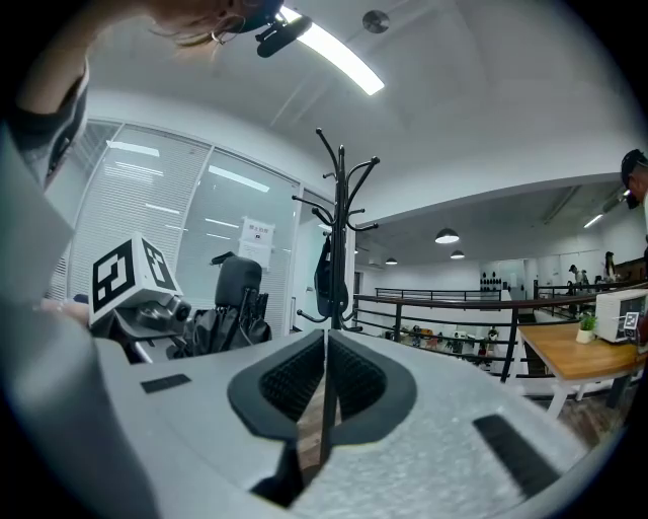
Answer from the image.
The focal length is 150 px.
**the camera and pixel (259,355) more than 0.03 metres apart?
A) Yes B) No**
A

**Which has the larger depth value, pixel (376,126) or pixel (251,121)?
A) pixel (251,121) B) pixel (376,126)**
B

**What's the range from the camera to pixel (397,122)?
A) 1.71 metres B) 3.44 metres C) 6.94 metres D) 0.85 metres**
A

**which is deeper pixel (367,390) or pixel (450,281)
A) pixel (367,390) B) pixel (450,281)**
B

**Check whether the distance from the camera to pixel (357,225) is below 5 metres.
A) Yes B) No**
A

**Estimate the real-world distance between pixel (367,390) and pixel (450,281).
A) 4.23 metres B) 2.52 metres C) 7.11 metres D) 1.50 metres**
C

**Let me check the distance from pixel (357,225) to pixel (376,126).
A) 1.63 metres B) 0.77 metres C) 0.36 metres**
A

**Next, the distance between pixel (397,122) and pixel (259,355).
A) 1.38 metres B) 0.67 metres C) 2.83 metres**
C

